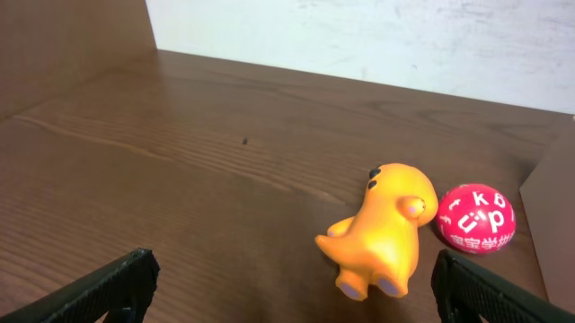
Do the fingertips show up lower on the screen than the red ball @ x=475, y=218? Yes.
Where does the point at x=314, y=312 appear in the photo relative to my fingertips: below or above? The point at x=314, y=312 appears below the fingertips in the photo.
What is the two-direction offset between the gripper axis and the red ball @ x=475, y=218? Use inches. Aligning the claw with the red ball @ x=475, y=218 in the end effector's frame takes 6.2 inches to the right and 3.1 inches down.
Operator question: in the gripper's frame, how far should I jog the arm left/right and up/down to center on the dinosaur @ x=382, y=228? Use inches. Move 2.7 inches to the right and 2.7 inches down.
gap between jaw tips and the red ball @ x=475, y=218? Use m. I estimate 0.218 metres.
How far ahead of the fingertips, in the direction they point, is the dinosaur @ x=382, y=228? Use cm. Still 10.4 centimetres.
